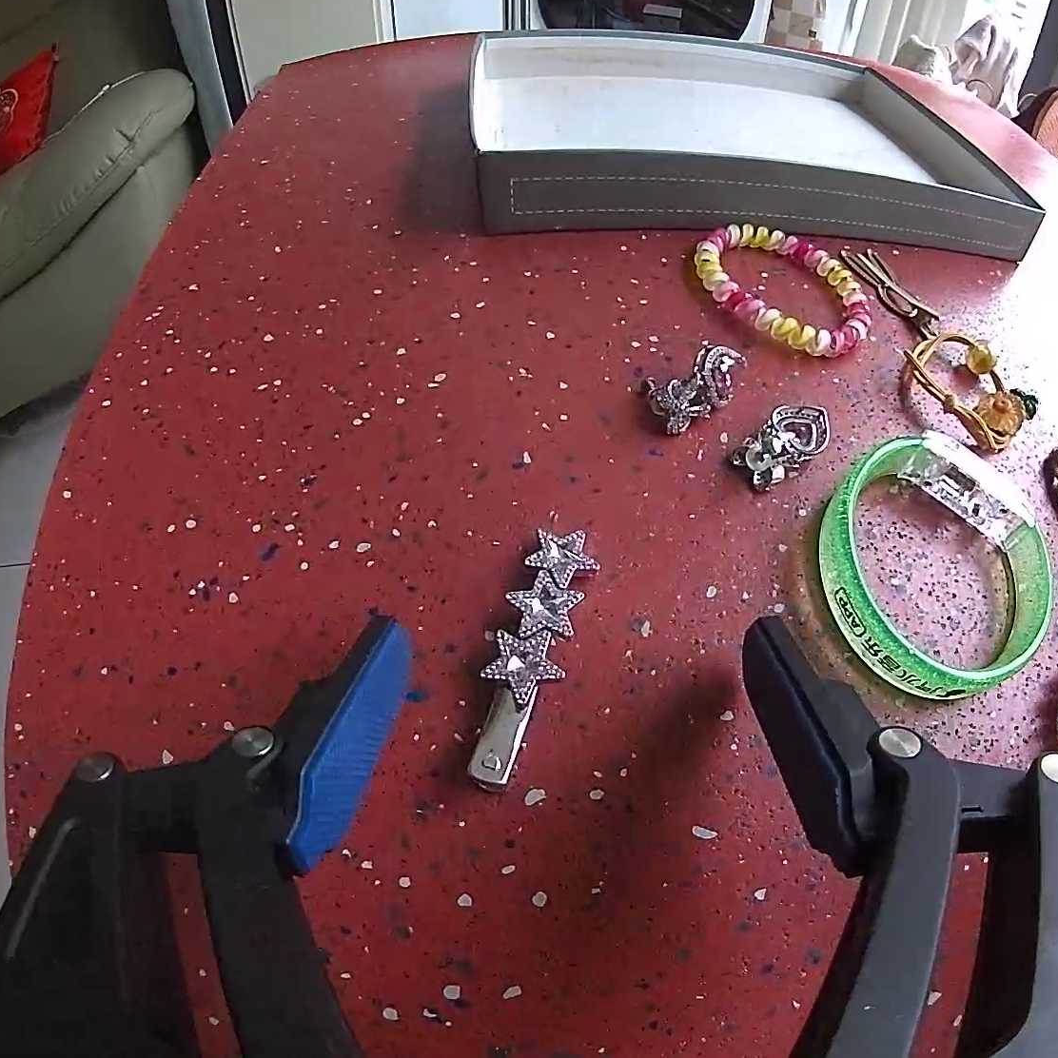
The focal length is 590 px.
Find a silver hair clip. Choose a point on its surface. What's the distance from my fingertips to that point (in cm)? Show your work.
Where the fingertips would meet: at (574, 624), depth: about 13.1 cm
Silver hair clip: at (523, 664), depth: about 11.8 cm
Forward = object depth - fingertip depth = 11.8 - 13.1 = -1.3 cm
Right of the fingertips: about -1.0 cm
Down from the fingertips: about 0.5 cm
Distance = sqrt(forward^2 + right^2 + down^2) = sqrt((-1.3)^2 + (-1.0)^2 + 0.5^2) = 1.7 cm
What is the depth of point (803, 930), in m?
0.091
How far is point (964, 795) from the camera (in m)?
0.062
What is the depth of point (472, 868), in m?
0.101
